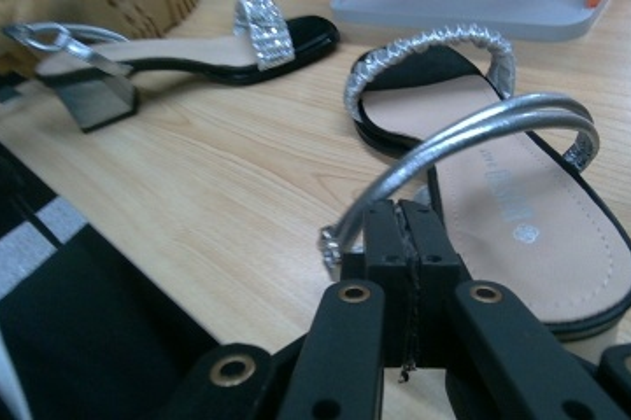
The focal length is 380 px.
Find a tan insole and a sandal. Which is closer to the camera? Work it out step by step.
Tan insole: pixel (535, 238), depth: about 9.9 cm
Sandal: pixel (276, 46), depth: about 30.4 cm
Depths: 9.9 < 30.4
Closer: tan insole
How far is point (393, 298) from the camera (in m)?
0.073
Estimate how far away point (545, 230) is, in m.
0.101
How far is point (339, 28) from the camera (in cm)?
36.5
